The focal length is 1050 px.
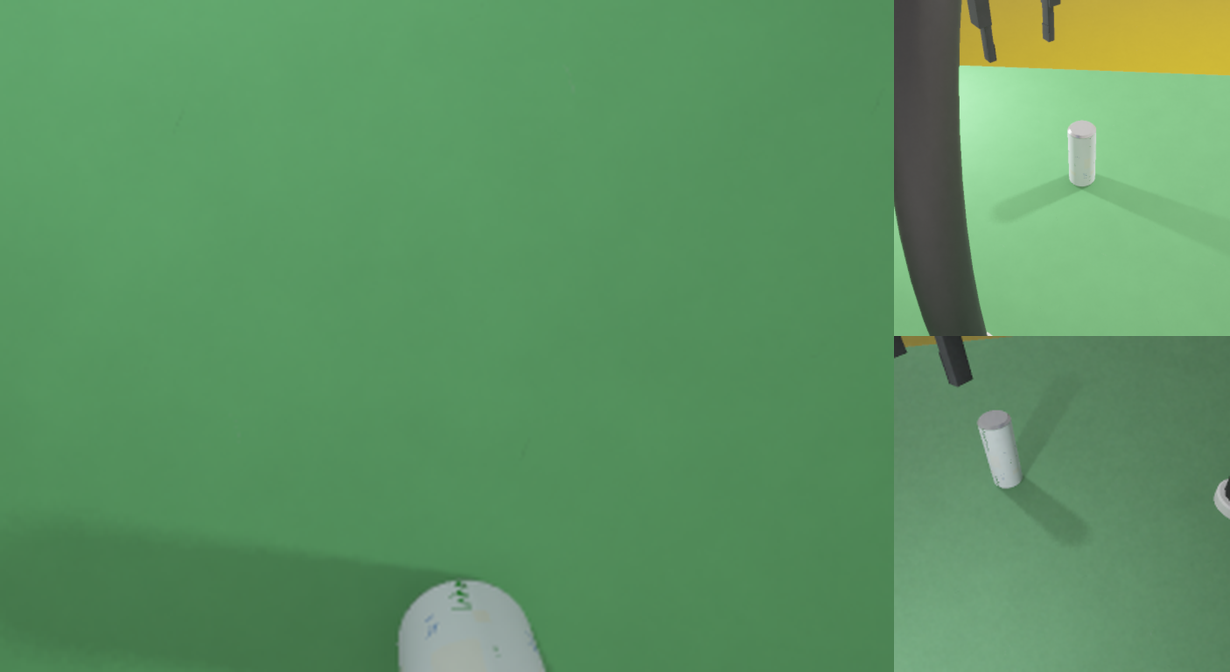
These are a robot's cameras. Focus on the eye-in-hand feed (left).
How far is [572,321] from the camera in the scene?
0.41 m

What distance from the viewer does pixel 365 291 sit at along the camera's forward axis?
401 mm

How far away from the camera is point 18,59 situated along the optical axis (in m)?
0.37

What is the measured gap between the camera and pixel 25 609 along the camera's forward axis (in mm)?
415

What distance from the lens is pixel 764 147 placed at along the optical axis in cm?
40.3

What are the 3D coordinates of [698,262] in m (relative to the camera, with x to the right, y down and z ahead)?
(0.094, -0.028, 0.409)

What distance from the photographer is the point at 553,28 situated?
388mm

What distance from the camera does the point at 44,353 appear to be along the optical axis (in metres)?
0.40

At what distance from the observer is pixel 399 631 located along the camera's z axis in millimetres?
420

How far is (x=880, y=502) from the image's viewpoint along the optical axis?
0.43 m
